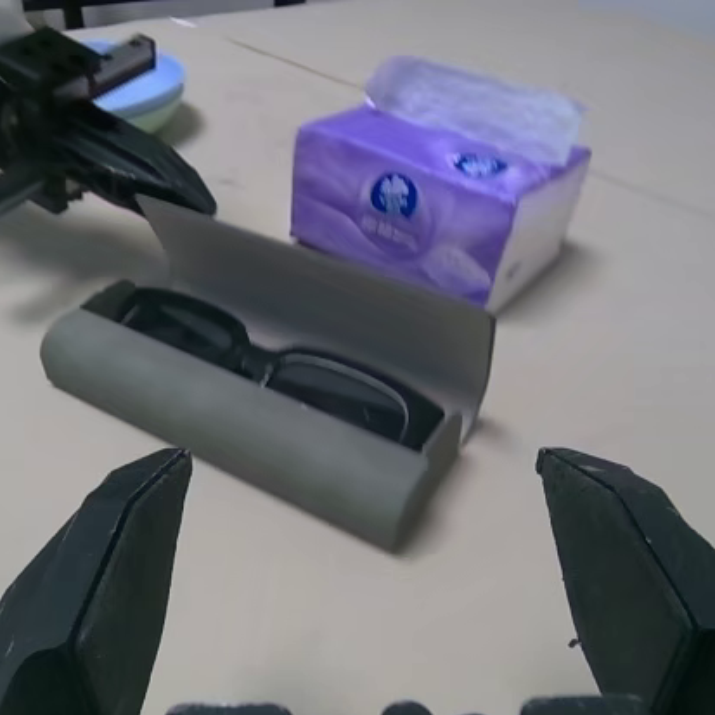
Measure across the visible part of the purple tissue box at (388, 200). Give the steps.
Real size ~ 13.8 cm
Edges: (294, 183), (563, 233)
Size in the image = sqrt((563 - 294)**2 + (233 - 183)**2) = 274 px
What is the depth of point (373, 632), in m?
0.192
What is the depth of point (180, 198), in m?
0.289
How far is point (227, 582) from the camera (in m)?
0.202
